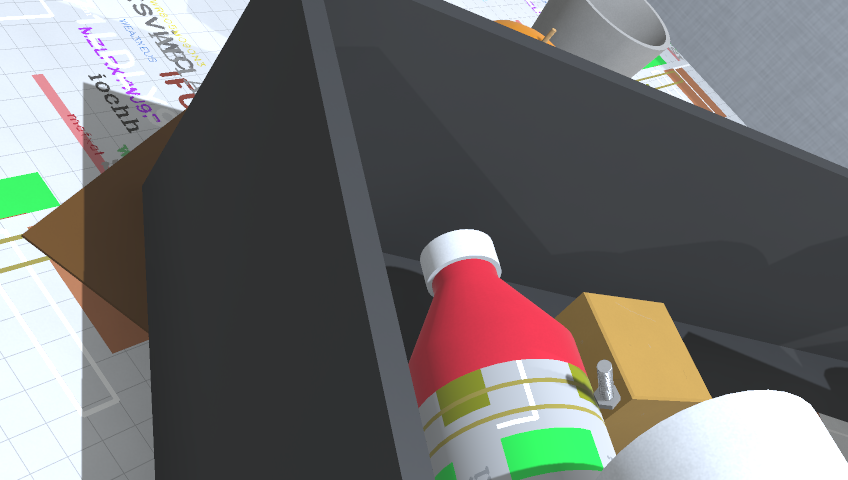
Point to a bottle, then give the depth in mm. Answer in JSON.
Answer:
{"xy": [499, 376], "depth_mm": 321}

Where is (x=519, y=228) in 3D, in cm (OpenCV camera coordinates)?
(4.1, -0.5, 42.7)

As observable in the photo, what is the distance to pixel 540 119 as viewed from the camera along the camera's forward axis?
0.376 m

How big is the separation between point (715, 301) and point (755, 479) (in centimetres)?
29.0

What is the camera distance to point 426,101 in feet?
1.166

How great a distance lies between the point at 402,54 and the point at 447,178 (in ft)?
0.228

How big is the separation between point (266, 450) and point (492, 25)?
0.565ft

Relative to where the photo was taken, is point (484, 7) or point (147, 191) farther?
point (484, 7)

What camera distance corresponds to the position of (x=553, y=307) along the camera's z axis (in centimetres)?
46.5

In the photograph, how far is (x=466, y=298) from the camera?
1.155ft

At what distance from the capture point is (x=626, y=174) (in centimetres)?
41.3

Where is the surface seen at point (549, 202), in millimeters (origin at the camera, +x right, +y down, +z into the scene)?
(53, -16, 417)

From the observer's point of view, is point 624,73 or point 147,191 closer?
point 147,191

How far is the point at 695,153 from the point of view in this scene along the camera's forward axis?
41.2 centimetres

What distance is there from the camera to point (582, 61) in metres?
0.364

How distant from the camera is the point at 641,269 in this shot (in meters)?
0.473

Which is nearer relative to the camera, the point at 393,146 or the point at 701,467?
the point at 701,467

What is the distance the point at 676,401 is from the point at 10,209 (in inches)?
10.04
